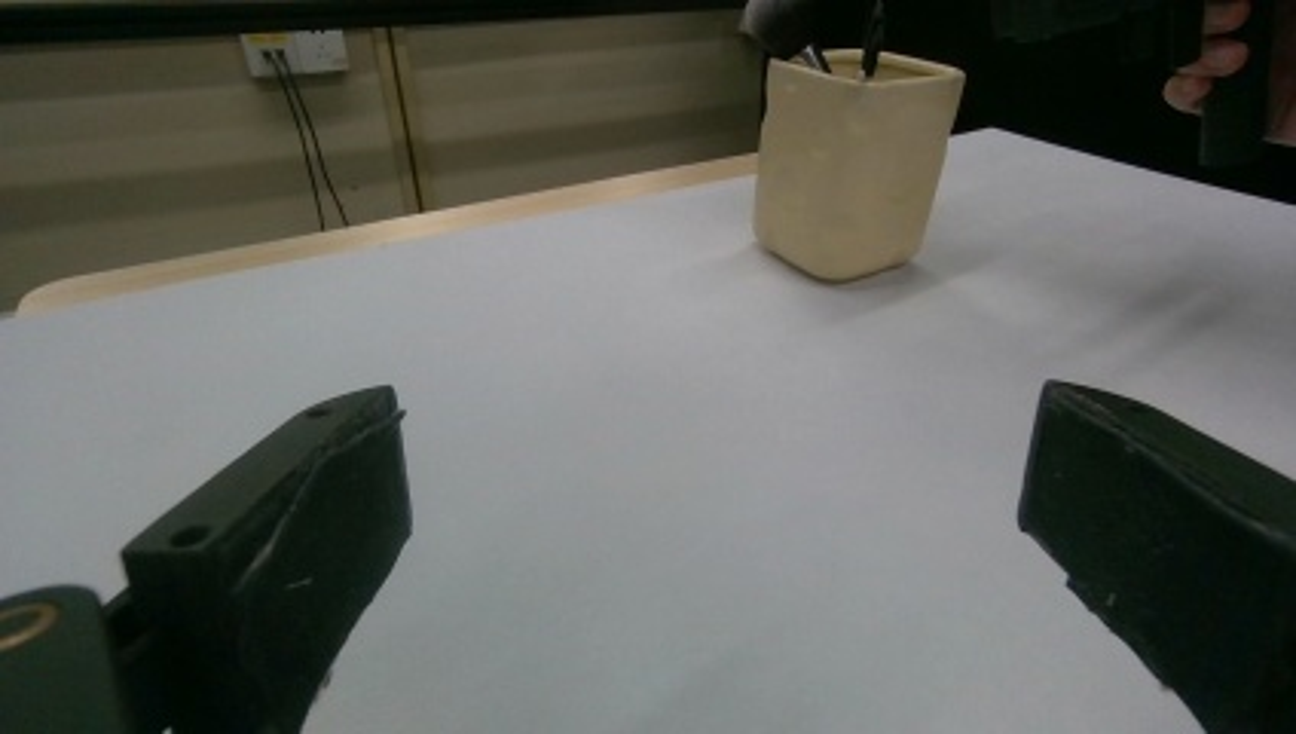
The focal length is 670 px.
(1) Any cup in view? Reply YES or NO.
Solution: YES
